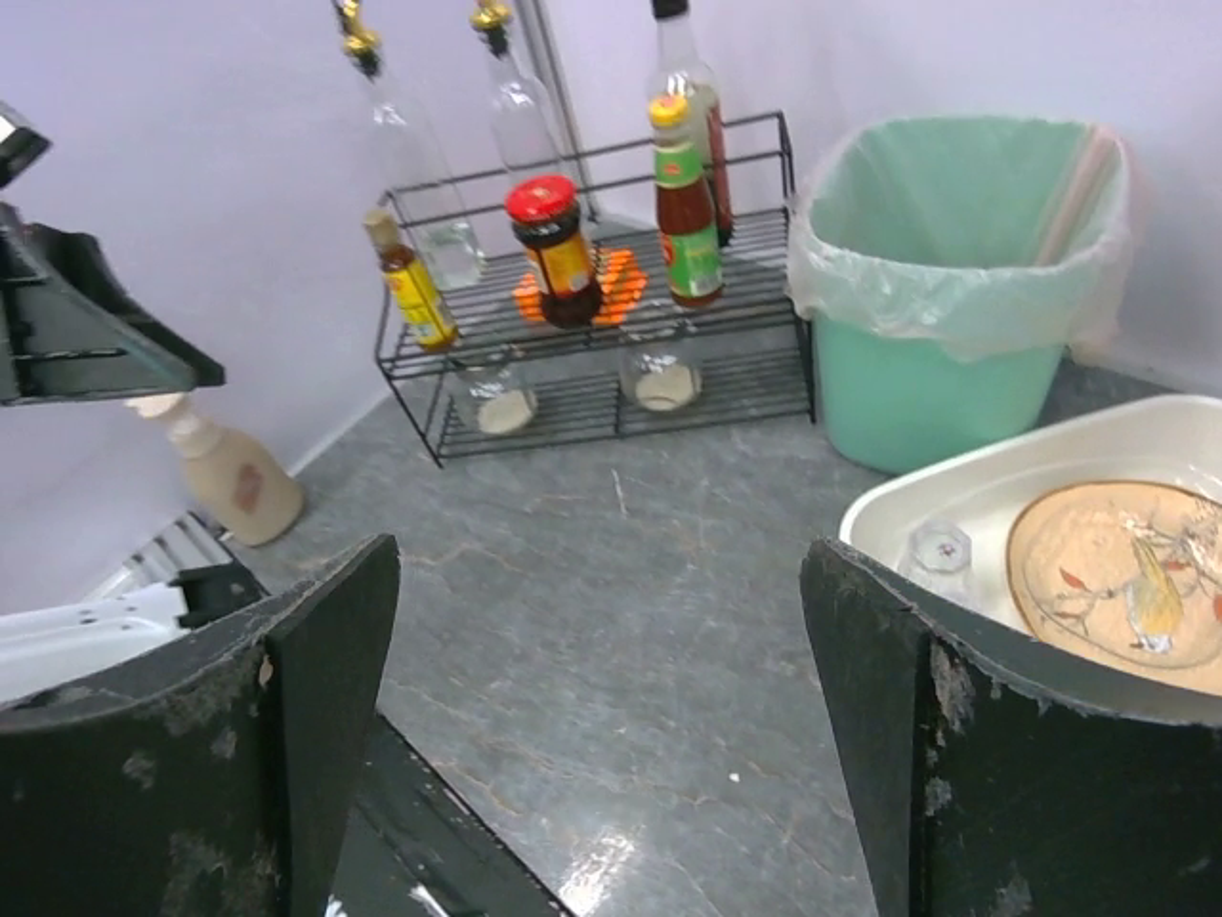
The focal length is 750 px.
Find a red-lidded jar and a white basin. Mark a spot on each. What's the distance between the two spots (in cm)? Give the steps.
Red-lidded jar: at (545, 209), depth ≈ 65.2 cm
White basin: at (1165, 438), depth ≈ 62.3 cm
Offset across the image ≈ 56.3 cm
Depth offset = 65.2 - 62.3 = 2.9 cm
Total distance = sqrt(offset across the image^2 + depth offset^2) = sqrt(56.3^2 + 2.9^2) = 56.4 cm
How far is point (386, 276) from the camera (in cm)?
70.8
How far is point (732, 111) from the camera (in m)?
0.891
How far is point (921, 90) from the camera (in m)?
0.722
